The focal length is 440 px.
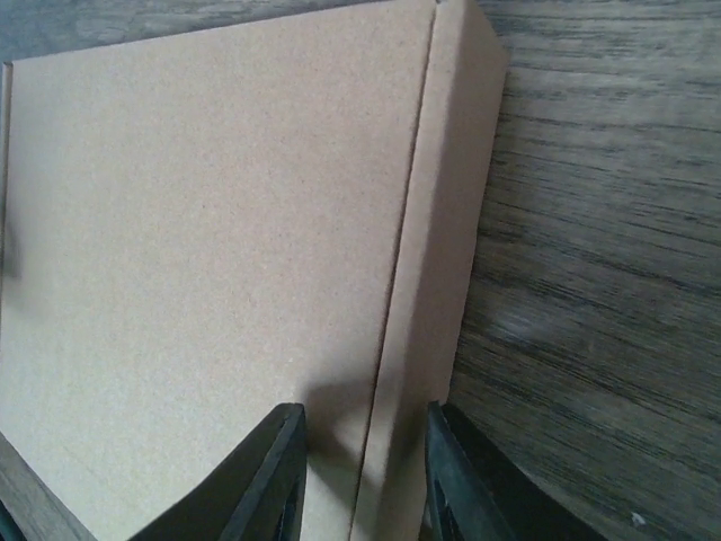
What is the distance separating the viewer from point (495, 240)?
105 millimetres

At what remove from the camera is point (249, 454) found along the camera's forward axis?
69 mm

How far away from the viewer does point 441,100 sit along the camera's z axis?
78mm

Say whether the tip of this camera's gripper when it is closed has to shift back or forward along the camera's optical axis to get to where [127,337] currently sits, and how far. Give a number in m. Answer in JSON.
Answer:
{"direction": "forward", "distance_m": 0.039}

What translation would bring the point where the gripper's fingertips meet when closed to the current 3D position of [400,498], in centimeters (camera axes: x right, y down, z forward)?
(0.7, 1.4, -0.3)

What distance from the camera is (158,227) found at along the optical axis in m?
0.12

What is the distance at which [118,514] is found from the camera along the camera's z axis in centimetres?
14.2

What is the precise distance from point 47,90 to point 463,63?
0.530 ft

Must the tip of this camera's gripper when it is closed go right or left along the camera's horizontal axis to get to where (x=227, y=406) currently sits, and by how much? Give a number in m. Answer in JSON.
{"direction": "left", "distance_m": 0.034}

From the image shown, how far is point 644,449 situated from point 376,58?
9.5 cm

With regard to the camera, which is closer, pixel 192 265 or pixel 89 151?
pixel 192 265

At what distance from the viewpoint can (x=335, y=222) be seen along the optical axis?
0.09 metres

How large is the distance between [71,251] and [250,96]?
0.10m

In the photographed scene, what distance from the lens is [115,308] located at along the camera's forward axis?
0.14 metres

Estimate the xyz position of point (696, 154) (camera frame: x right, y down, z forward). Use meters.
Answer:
(0.065, -0.022, 0.083)

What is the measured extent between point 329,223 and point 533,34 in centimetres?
6.4

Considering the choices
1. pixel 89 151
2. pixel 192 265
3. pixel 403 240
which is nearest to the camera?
pixel 403 240

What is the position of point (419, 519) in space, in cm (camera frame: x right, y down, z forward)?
(1.5, 6.0, 10.5)

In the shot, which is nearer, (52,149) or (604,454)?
(604,454)

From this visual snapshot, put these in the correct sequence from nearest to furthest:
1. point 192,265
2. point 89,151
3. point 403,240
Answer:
point 403,240
point 192,265
point 89,151

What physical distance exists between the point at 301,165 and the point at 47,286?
13.3 cm

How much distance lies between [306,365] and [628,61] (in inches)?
3.61

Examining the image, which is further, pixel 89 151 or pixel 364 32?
pixel 89 151

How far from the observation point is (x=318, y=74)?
0.299 ft

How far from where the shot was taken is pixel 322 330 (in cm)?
9.1

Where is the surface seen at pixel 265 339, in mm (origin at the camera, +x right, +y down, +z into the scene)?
(-21, 16, 101)

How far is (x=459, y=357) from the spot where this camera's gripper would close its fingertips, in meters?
0.03
